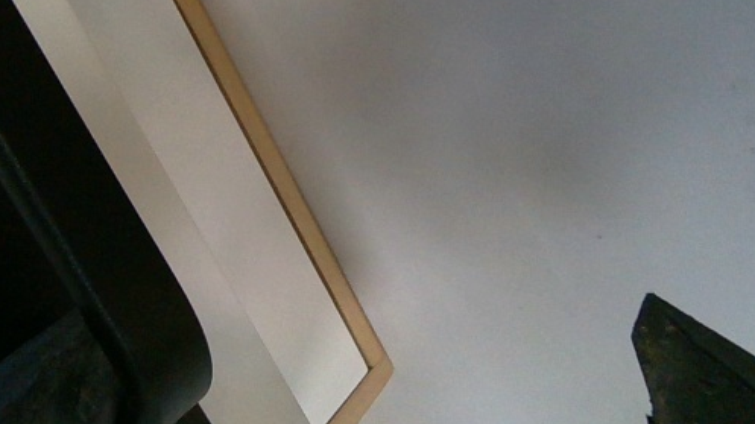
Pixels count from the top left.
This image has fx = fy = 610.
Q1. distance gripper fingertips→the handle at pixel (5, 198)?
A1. approx. 6.0 cm

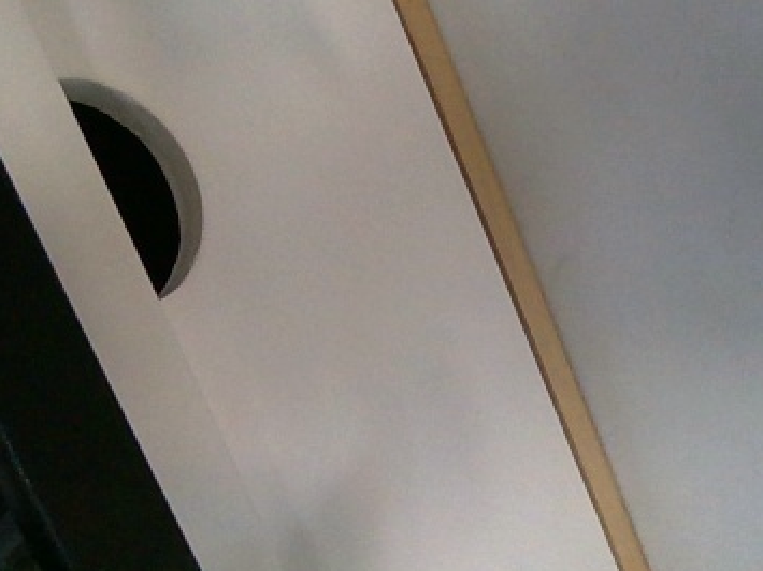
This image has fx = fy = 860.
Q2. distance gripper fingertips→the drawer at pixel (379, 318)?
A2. approx. 8.5 cm

